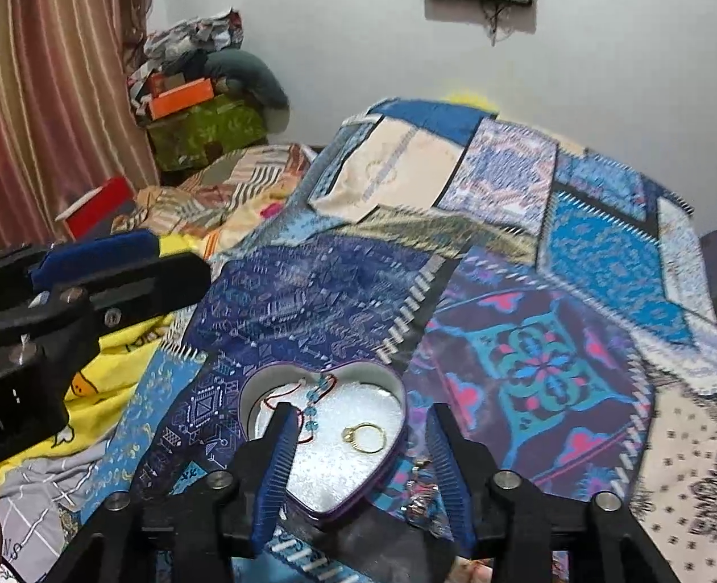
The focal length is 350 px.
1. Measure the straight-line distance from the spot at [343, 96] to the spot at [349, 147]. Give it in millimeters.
Straight line: 1037 mm.
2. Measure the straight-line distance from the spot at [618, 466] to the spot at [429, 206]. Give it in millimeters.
Straight line: 433 mm.
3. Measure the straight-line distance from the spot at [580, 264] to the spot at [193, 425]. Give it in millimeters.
Straight line: 487 mm.
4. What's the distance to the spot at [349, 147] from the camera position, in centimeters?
That's 58.2 cm.
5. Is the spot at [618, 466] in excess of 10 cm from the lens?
yes
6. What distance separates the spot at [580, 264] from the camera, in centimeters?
It's roughly 41.5 cm from the lens.
